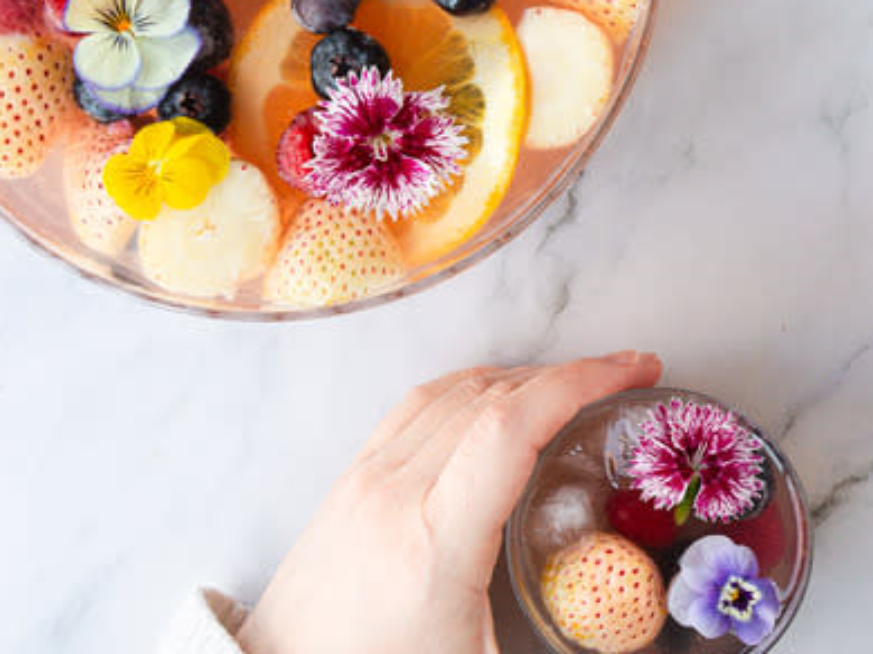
How far is the yellow viola flower @ (166, 169) away from the strawberry @ (10, 99)? -> The estimated distance from the strawberry @ (10, 99) to the yellow viola flower @ (166, 169) is 2 inches.
